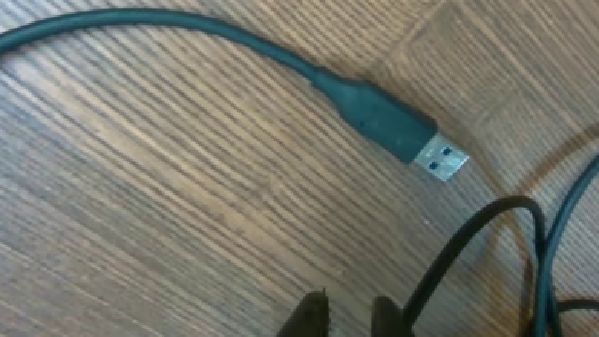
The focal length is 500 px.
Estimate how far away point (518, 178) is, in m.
0.169
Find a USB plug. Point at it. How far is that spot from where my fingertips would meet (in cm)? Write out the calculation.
Where the fingertips would meet: at (350, 321), depth ≈ 9.5 cm
USB plug: at (386, 120), depth ≈ 14.1 cm
Forward = object depth - fingertip depth = 14.1 - 9.5 = 4.6 cm
Right of the fingertips ≈ 1.0 cm
Down from the fingertips ≈ -4.1 cm
Distance = √(forward² + right² + down²) = √(4.6² + 1.0² + (-4.1)²) = 6.2 cm
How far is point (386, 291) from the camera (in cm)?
16.8
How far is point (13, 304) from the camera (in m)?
0.139
